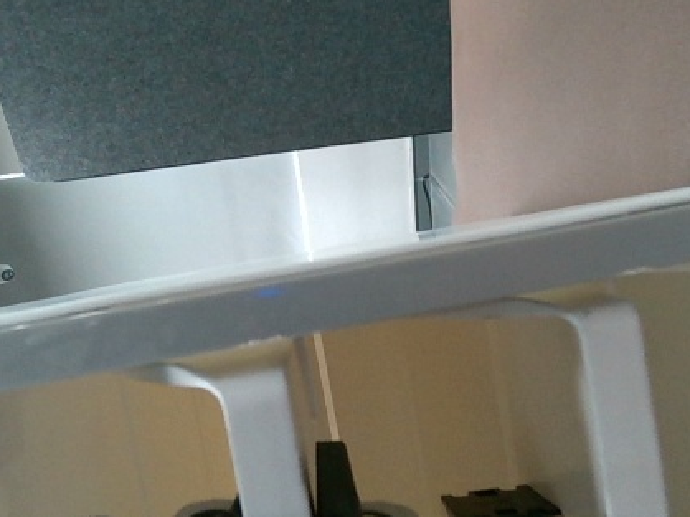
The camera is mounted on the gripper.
**Question:** which is deeper the white drawer handle at (x=261, y=433) or the surface at (x=512, y=331)
**Answer:** The surface at (x=512, y=331).

**Question:** Which is farther away in this picture, the surface at (x=514, y=499) or the surface at (x=245, y=489)?
**Answer:** The surface at (x=514, y=499).

**Question:** distance camera the surface at (x=326, y=385)
In metres, please.
**Answer:** 0.223 m.

**Question:** How far is the surface at (x=245, y=489) to the surface at (x=514, y=499)? In metres, please.
**Answer:** 0.111 m.

**Question:** distance from the surface at (x=326, y=385) to the white drawer handle at (x=261, y=433)? In metres, please.
**Answer:** 0.110 m.

